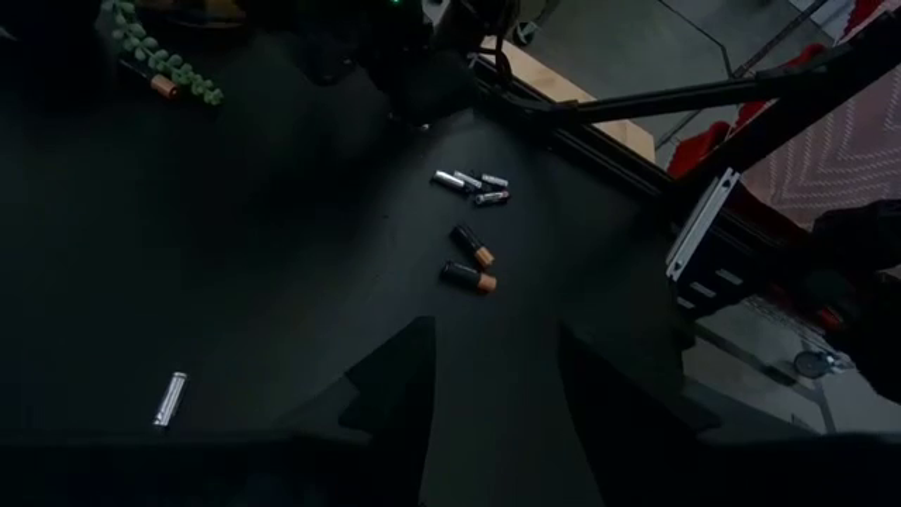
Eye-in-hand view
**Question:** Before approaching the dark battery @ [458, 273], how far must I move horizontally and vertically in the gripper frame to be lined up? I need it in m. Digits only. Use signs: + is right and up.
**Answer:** (-0.007, -0.098)

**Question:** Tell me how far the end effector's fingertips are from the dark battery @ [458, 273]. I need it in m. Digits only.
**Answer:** 0.299

